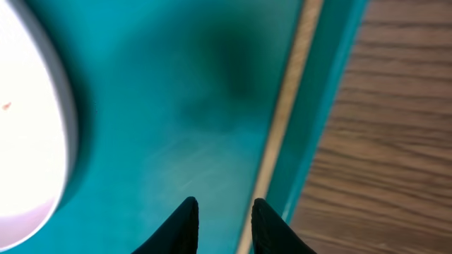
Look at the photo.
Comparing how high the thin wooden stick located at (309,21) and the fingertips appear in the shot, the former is higher.
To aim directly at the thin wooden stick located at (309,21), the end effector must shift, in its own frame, up.
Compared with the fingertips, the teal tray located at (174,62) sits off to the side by 2.4 cm to the left.
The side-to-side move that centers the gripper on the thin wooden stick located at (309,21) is 3.8 cm to the right.
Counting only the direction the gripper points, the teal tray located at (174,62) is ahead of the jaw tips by 4.3 cm.
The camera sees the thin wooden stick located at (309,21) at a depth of 10.2 cm.
